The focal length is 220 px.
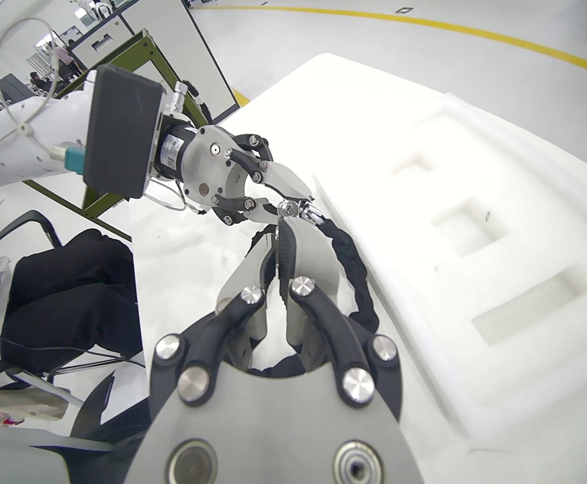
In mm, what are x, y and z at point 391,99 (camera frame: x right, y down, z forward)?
(178, -231, 359)

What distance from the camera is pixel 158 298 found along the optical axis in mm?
340

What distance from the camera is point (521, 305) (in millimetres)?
166

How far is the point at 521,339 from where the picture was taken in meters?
0.15

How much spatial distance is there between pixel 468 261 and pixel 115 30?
168.3cm

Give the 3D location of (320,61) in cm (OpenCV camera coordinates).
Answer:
(7.8, -39.8, 48.5)

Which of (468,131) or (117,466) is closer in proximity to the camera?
(468,131)

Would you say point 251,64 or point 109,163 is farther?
point 251,64

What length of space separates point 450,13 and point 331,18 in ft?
3.38

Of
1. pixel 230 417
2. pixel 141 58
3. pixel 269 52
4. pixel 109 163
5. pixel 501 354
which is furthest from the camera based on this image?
pixel 269 52

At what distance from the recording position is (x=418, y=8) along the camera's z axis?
1597mm

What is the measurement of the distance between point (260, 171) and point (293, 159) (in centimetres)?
20.2

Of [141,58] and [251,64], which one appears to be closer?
[141,58]

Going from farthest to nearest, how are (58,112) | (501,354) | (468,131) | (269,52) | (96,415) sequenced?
(269,52) > (96,415) > (468,131) > (58,112) > (501,354)

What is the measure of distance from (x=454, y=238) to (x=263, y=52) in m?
2.61

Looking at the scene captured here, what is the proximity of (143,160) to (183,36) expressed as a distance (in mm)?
1545

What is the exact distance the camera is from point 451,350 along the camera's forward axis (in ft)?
0.55

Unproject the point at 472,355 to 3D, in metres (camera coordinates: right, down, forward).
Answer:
(0.144, 0.093, 0.161)

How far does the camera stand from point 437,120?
0.864 feet

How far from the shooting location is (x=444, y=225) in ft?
0.73

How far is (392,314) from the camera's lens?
0.712 feet

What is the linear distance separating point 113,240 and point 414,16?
248.0cm

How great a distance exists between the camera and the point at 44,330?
0.47m
